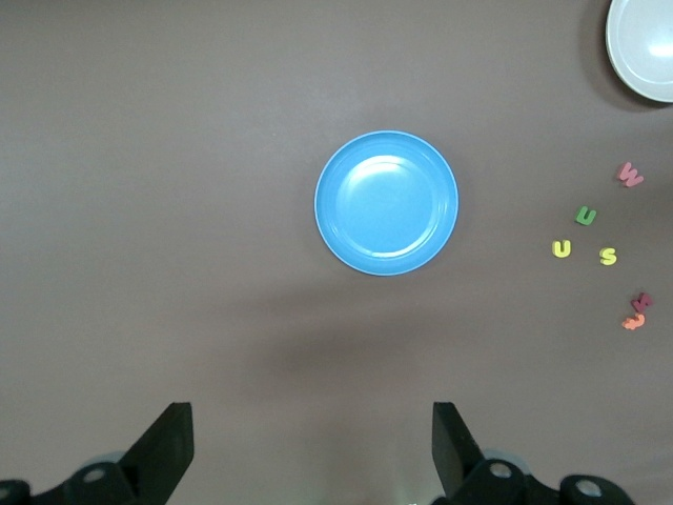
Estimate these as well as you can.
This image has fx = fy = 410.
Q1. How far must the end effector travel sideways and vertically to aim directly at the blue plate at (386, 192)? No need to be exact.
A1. 3 inches right and 5 inches up should do it.

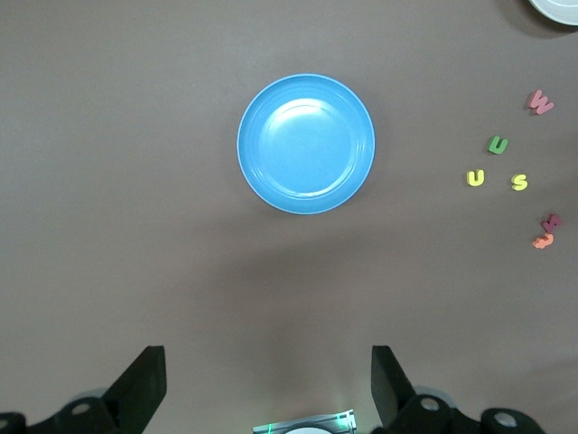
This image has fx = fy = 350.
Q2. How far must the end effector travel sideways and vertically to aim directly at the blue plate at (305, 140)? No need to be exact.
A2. 1 inch right and 6 inches up should do it.

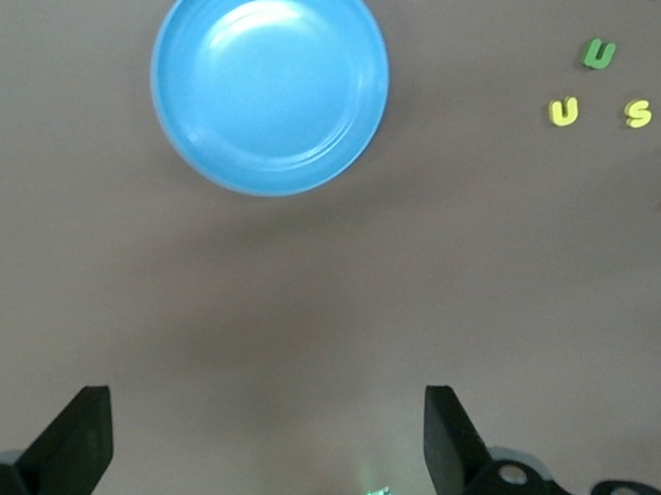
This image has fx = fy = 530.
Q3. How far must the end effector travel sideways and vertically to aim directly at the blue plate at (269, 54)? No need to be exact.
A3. 1 inch left and 6 inches up should do it.

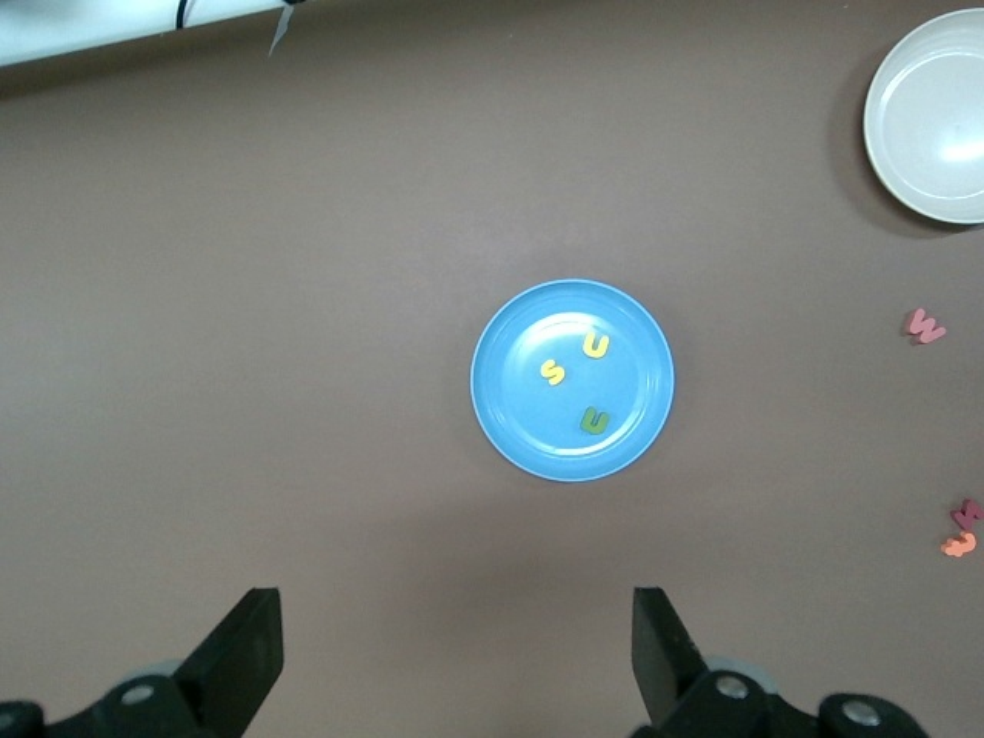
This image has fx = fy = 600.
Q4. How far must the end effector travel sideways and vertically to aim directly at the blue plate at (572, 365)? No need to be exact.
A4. 3 inches right and 1 inch up should do it.

